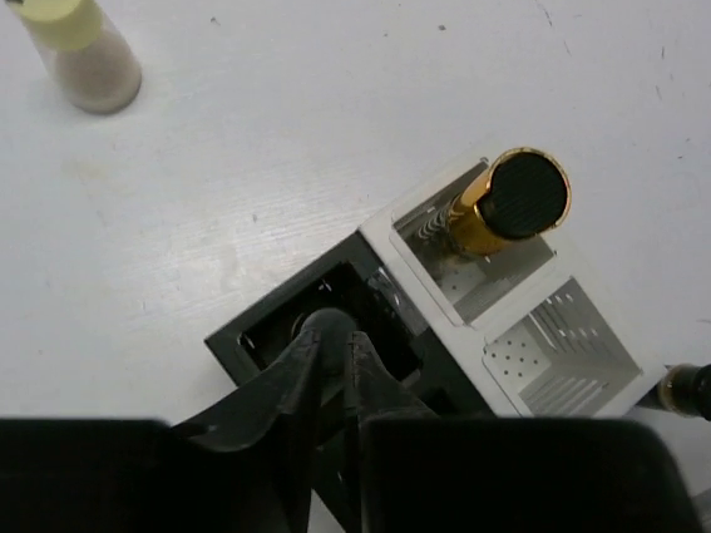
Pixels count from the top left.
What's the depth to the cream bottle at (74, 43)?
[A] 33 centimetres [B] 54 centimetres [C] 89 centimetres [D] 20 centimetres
[A] 33 centimetres
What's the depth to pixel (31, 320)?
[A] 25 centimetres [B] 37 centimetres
[B] 37 centimetres
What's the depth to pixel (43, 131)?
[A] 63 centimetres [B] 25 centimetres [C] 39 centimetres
[C] 39 centimetres
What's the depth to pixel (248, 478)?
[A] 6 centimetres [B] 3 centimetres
[A] 6 centimetres
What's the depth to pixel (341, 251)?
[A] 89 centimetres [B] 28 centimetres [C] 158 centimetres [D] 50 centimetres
[B] 28 centimetres
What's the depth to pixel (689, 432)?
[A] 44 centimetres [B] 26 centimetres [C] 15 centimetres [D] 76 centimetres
[A] 44 centimetres
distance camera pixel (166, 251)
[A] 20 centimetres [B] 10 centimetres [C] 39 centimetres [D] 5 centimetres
[C] 39 centimetres
